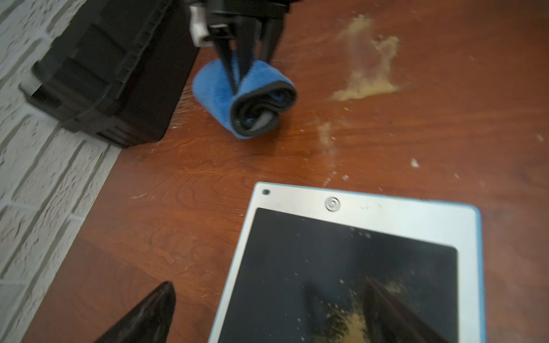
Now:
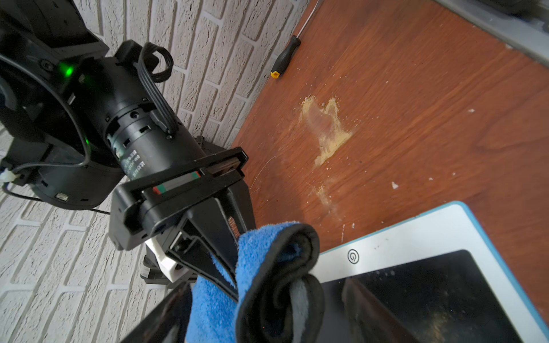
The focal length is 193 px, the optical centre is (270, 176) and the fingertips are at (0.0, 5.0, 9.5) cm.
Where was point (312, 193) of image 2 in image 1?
[312, 124]
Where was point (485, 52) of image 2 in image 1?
out of view
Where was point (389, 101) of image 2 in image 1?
[460, 79]
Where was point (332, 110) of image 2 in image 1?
[388, 50]
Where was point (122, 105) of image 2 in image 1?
out of view
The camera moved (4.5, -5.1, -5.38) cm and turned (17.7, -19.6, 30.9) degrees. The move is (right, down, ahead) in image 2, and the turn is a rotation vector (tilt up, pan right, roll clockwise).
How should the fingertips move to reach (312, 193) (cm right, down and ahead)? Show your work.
Same point in image 1: (312, 124)
Lens distortion: small
With the camera's turn undone = (312, 124) rotated by (-17.7, 19.6, -30.9) degrees = (362, 147)
Shift in x = 362 - 312 = 50 px
Pixels from centre = 362 - 270 = 92 px
Depth = (focal length * move right - pixels from centre * move ahead) / shift = (193 * 4.5 - 92 * (-5.38)) / 50 = (868.5 - (-494.96)) / 50 = 1363.46 / 50 = 27.3 cm
Right of the camera = (x - centre x) * depth / focal length = (312 - 270) * 27.3 / 193 = 5.9 cm
Down from the camera = (y - centre y) * depth / focal length = (193 - 176) * 27.3 / 193 = 2.4 cm
Offset = (right, down, depth) - fingertips = (5.9, 2.4, 27.3) - (0.0, 5.0, 9.5) = (5.9, -2.6, 17.8) cm
If I closed now, would that point be between the fingertips? no
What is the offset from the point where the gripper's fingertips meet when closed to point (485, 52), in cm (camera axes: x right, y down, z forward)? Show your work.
Same point in image 1: out of view, so can't triangulate
Depth by eye: about 13.8 cm
Right of the camera: about 15.4 cm
Down from the camera: about -8.4 cm
Offset = (right, down, depth) - fingertips = (15.4, -8.4, 13.8) - (0.0, 5.0, 9.5) = (15.4, -13.4, 4.3) cm
If I closed now, would that point be between the fingertips? no
